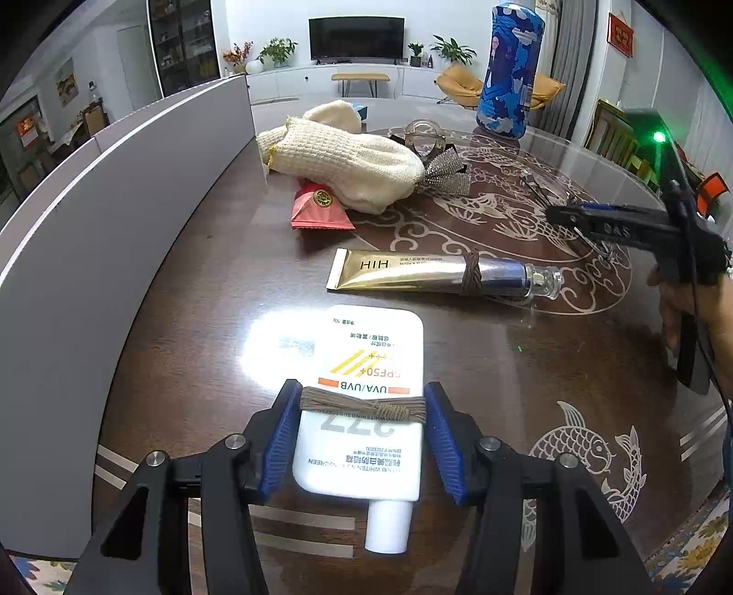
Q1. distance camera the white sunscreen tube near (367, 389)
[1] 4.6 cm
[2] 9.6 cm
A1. 2

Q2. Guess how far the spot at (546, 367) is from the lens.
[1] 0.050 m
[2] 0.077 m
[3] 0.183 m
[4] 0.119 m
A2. 4

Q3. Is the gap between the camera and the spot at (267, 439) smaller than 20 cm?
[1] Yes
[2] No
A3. 1

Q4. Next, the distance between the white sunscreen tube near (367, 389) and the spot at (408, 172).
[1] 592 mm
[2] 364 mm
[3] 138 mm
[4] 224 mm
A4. 3

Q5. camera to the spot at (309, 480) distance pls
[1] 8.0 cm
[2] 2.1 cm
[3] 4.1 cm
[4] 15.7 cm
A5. 1

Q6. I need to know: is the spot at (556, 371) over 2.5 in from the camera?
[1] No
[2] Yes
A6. 2

